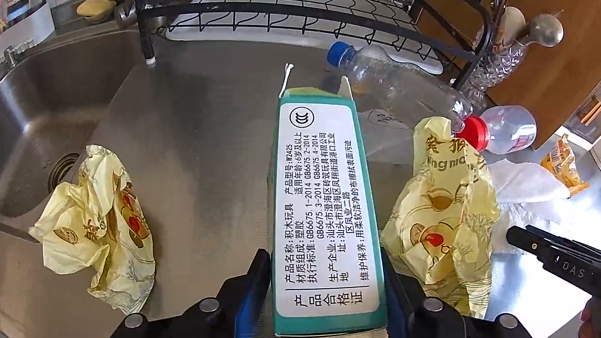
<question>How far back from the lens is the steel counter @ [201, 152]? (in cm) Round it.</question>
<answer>It's about 20 cm away.</answer>
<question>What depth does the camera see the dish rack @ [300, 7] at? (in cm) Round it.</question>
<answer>21 cm, roughly.</answer>
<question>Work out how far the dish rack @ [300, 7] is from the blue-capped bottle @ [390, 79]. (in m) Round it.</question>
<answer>0.11 m</answer>
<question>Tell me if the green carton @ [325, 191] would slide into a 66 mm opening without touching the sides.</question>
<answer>Yes.</answer>
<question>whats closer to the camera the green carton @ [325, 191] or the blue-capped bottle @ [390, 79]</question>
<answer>Pretty sure it's the green carton.</answer>
